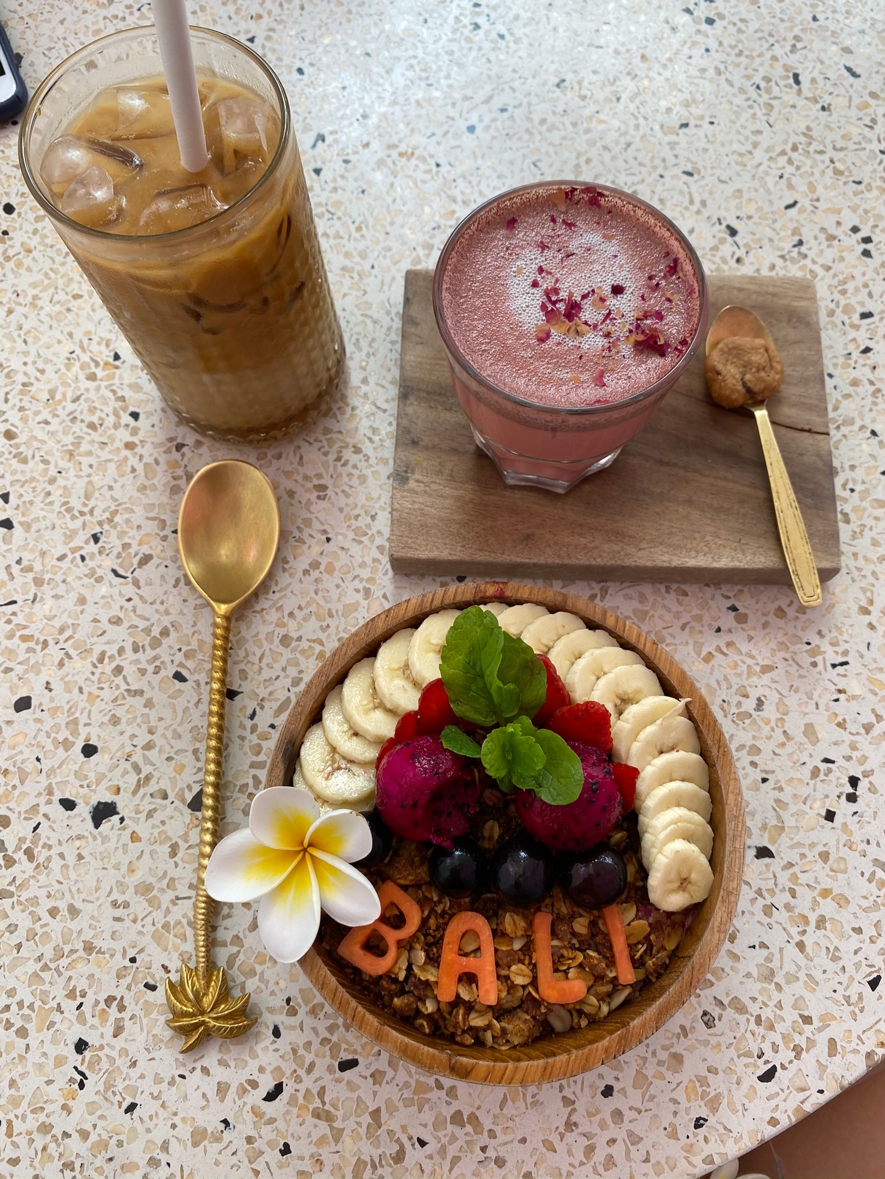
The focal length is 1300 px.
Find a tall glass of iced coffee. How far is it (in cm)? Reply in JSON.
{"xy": [192, 228], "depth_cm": 33.5}
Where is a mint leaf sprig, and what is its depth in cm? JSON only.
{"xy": [504, 710], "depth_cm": 35.0}
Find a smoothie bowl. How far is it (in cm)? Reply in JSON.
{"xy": [509, 832], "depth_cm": 38.0}
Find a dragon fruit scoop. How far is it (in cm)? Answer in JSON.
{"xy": [578, 812], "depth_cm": 35.3}
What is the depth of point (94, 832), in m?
0.405
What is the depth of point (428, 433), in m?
0.438
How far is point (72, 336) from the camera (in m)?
0.463
